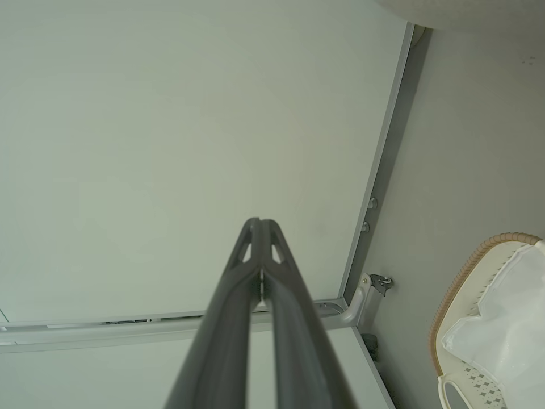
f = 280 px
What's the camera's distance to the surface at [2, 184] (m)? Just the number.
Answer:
0.632
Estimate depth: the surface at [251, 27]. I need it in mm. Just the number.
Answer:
605
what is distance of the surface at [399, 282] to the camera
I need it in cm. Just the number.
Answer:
83.9
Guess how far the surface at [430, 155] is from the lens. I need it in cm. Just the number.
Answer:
72.4
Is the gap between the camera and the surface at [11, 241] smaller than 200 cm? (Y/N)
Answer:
Y
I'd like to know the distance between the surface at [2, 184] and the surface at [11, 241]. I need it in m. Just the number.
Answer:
0.184
